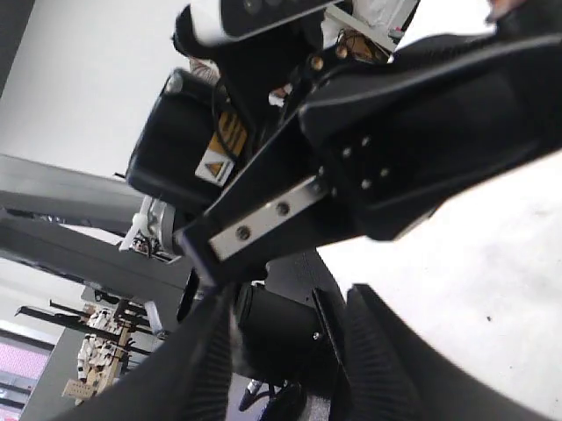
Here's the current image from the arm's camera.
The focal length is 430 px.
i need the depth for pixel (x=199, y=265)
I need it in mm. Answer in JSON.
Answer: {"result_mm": 139}
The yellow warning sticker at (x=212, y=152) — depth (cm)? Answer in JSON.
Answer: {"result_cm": 17.8}
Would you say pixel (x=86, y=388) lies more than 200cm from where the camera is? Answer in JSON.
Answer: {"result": true}
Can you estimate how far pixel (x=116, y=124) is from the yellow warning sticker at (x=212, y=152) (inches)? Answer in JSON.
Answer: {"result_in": 149.0}
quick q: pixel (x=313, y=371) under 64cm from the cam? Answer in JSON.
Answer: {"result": true}
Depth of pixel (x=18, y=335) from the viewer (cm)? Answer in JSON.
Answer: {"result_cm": 317.3}
